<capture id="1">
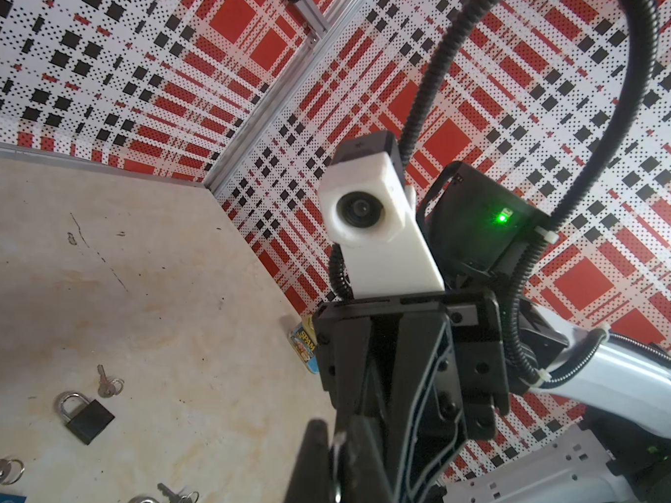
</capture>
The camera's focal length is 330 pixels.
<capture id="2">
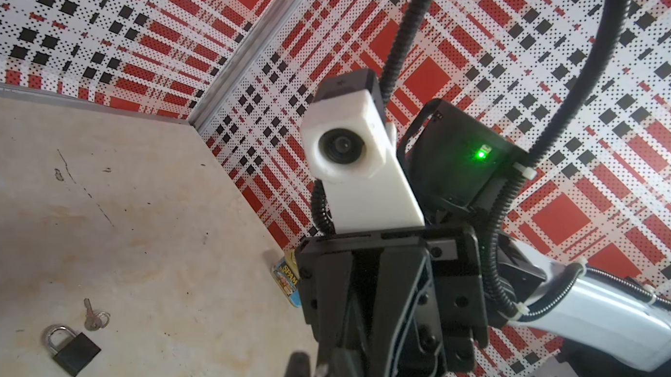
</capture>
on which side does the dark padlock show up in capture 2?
left
